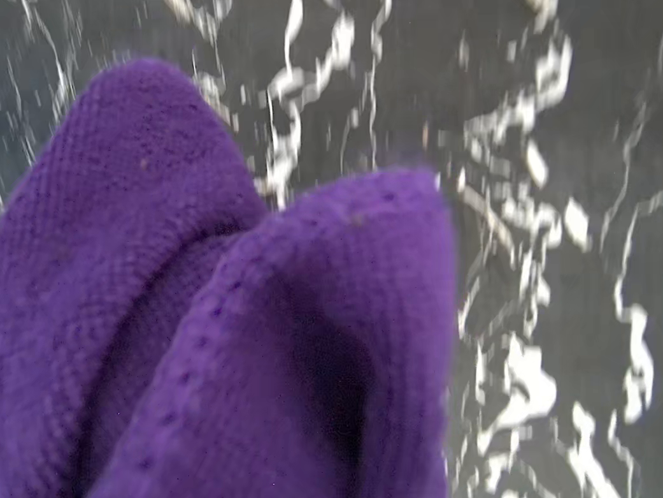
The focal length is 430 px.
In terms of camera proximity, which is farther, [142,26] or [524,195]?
[524,195]

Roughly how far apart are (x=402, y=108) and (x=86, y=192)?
20.0 centimetres

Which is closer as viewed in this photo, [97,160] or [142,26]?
[97,160]

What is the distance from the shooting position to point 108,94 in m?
0.069

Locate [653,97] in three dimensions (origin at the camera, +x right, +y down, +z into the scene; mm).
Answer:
(156, -71, 253)

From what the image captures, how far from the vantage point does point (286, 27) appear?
0.226 m

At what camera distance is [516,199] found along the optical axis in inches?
9.78

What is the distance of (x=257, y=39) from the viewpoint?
0.737 feet

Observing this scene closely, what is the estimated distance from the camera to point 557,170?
0.819ft

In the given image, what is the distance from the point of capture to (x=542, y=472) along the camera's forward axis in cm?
26.1

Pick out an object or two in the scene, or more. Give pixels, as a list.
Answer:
- bunched purple cloth (204,342)

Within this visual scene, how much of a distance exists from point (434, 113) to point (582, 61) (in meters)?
0.075

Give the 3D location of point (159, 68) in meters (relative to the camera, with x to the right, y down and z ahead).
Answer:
(-0.033, -0.032, 0.076)

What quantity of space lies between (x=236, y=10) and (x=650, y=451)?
305mm

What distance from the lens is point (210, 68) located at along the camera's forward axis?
8.76 inches

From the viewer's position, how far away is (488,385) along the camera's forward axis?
25.4 centimetres

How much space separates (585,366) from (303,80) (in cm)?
20.3
